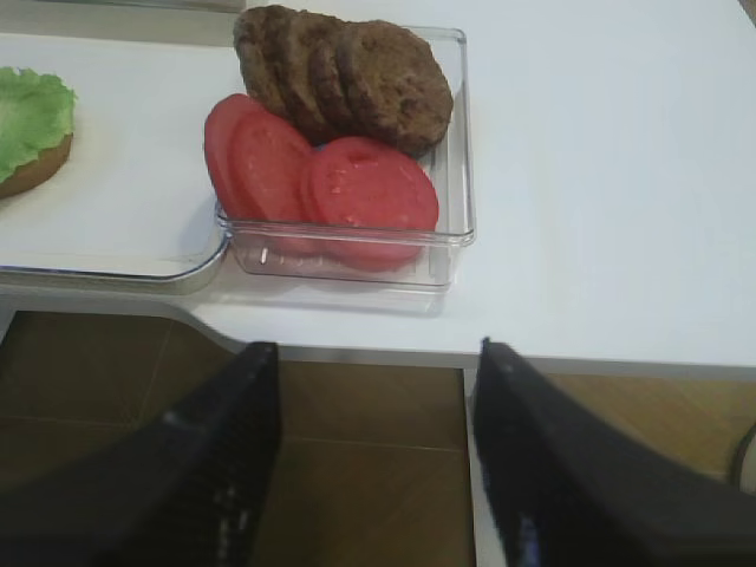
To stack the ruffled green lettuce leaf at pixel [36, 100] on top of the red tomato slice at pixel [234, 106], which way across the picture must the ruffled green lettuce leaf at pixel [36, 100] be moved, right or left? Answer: right
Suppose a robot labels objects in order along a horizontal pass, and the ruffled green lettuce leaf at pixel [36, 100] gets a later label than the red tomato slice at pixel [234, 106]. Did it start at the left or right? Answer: right
